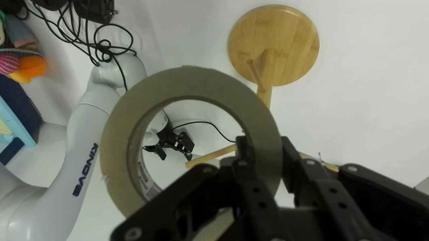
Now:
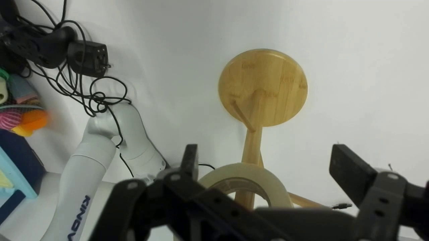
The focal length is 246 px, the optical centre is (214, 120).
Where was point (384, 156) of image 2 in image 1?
[380, 122]
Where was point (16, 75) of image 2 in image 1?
[12, 16]
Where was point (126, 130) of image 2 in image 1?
[131, 82]
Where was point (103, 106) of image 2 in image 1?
[108, 56]
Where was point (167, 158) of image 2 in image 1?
[169, 114]
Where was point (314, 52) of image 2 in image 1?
[331, 11]
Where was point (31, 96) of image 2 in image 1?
[29, 40]
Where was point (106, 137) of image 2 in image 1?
[111, 87]
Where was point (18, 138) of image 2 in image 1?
[15, 85]
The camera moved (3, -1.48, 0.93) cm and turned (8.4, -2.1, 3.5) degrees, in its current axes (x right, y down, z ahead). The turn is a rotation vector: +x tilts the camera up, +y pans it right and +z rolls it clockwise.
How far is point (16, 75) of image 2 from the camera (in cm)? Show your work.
In image 1: (12, 16)
Lens distortion: small
Without the rotation = (12, 16) rotated by (-8.4, 2.1, -3.5) degrees = (31, 70)
Disparity in x = 31 − 16 = 15 px
Pixels from centre = 31 − 214 = -183 px
Depth = (focal length × move right − pixels from centre × move ahead) ÷ disparity = (246 × 3 − (-183) × 0.93) ÷ 15 = (738 − (-170.19)) ÷ 15 = 908.19 ÷ 15 = 60.5 cm
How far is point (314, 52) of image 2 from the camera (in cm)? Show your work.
In image 1: (331, 11)
Lens distortion: small
Without the rotation = (331, 11) rotated by (-8.4, 2.1, -3.5) degrees = (330, 44)
Disparity in x = 330 − 314 = 16 px
Pixels from centre = 330 − 214 = 116 px
Depth = (focal length × move right − pixels from centre × move ahead) ÷ disparity = (246 × 3 − 116 × 0.93) ÷ 16 = (738 − 107.88) ÷ 16 = 630.12 ÷ 16 = 39.4 cm
